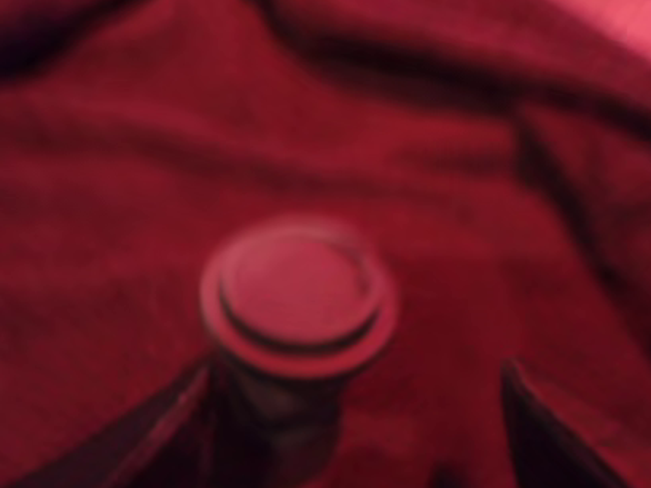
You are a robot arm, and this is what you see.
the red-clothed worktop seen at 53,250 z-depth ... 18 centimeters
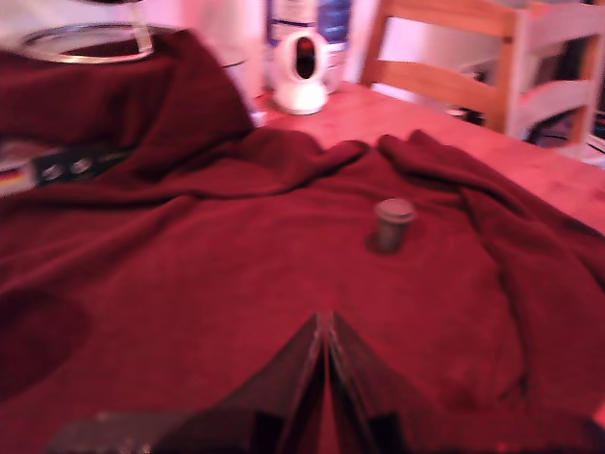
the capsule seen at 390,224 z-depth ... 40 centimeters
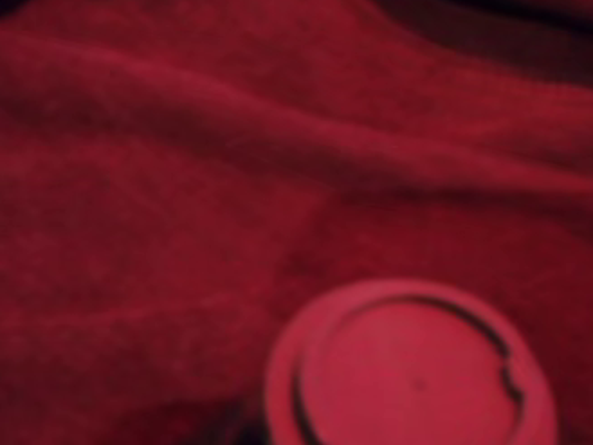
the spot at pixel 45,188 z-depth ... 16 centimeters
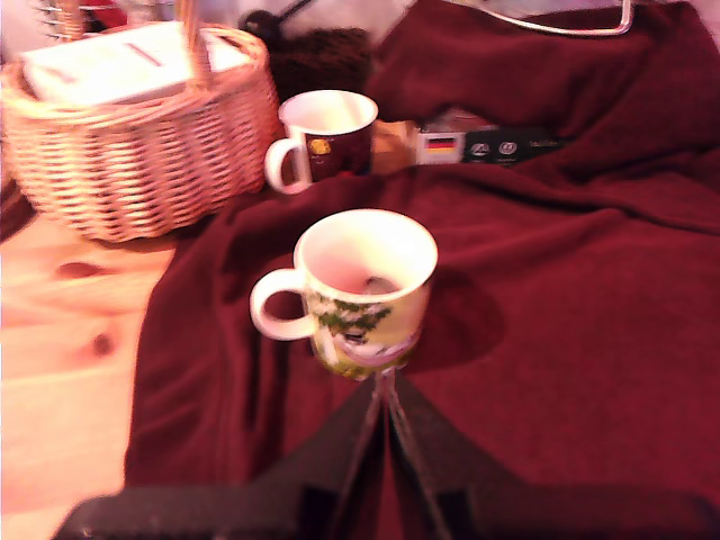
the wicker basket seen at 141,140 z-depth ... 37 centimeters
